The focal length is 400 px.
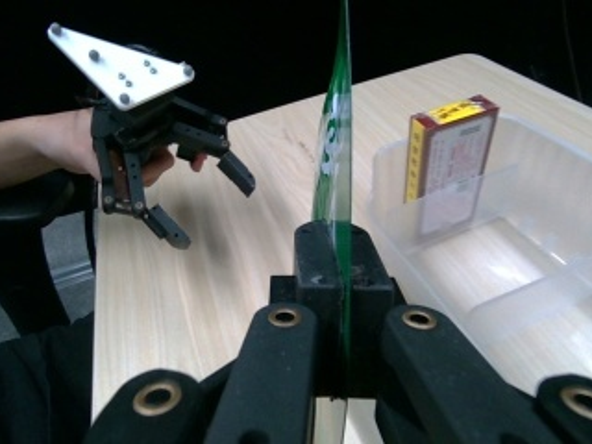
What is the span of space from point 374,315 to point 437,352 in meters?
0.018

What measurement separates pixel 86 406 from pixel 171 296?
0.426 ft

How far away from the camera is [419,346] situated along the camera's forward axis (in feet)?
0.205

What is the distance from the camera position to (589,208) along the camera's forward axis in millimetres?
301

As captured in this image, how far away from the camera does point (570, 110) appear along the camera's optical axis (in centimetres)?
49.9

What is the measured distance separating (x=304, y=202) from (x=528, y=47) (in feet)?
3.974

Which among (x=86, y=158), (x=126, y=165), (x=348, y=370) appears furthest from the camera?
(x=86, y=158)

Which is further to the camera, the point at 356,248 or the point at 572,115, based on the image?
the point at 572,115

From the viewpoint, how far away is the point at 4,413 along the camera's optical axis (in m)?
0.330

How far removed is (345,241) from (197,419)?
0.148 ft

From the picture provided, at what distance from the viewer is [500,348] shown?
0.291 m

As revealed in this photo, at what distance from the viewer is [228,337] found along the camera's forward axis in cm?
32.6

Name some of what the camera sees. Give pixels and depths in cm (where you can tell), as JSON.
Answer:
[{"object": "box wall", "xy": [489, 198], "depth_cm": 35.6}, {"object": "bag", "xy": [335, 139]}]

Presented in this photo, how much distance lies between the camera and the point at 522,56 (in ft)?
4.151

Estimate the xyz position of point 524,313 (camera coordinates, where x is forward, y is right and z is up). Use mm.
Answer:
(277, 157, -63)

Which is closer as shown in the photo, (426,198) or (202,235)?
(426,198)

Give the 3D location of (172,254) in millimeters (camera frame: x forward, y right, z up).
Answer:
(404, -124, -33)

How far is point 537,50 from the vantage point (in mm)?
1302
